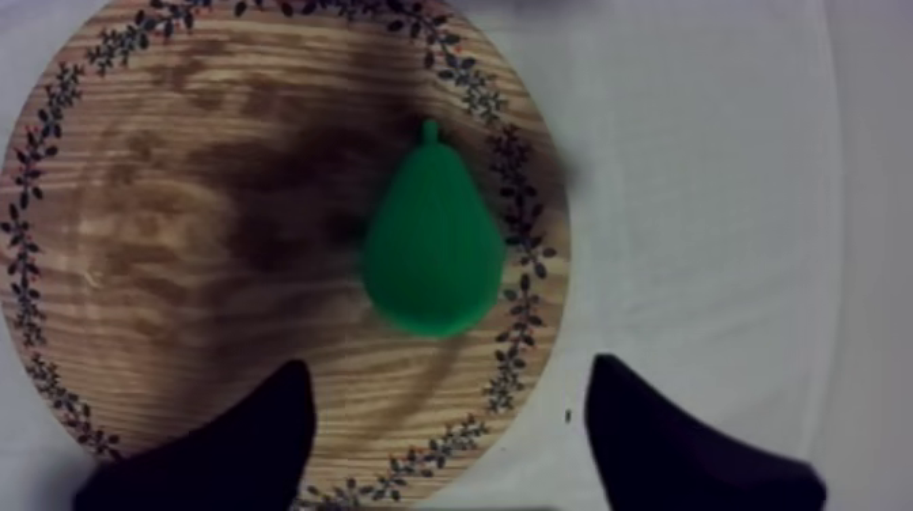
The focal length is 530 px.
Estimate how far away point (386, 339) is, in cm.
25.9
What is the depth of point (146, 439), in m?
0.236
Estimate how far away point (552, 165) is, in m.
0.250
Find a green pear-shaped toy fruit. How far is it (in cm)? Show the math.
Position in the image: (432, 252)
Opposite edges: (400, 328), (472, 183)
Size in pixels = sqrt((472 - 400)^2 + (328 - 183)^2) = 162 px
Real size: about 6.6 cm
Distance = focal length * real size / size in pixels = 530 * 6.6 / 162 = 21.6 cm
